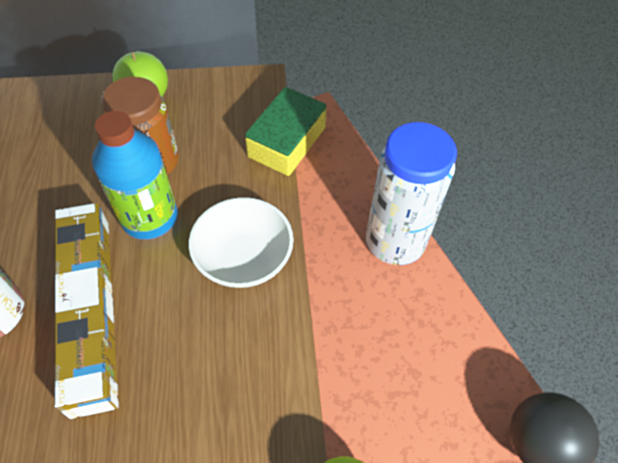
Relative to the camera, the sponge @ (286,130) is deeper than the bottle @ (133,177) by 11.2 centimeters.
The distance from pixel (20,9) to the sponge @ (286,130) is 39.4 centimeters.
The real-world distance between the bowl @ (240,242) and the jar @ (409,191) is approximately 19.6 centimeters.
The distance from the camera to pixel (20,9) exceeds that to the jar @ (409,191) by 25.4 centimeters.
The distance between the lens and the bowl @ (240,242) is 59.1 centimeters.
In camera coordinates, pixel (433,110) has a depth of 191.5 centimeters.
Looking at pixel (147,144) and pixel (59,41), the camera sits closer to pixel (147,144).
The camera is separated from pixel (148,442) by 48.9 centimeters.
